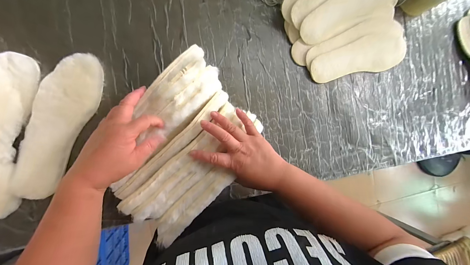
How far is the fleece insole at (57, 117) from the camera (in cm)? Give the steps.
Endpoints: (91, 53), (18, 197)
Physical size ≈ 30.0 cm
Apparent size = √((91 - 18)² + (197 - 53)²) = 161 px
Focal length ≈ 200 px
Depth = focal length × physical size / apparent size = 200 × 30.0 / 161 = 37.3 cm
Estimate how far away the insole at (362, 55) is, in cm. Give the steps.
Endpoints: (306, 60), (405, 40)
Physical size ≈ 25.0 cm
Apparent size = √((405 - 306)² + (60 - 40)²) = 101 px
Depth = focal length × physical size / apparent size = 200 × 25.0 / 101 = 49.5 cm
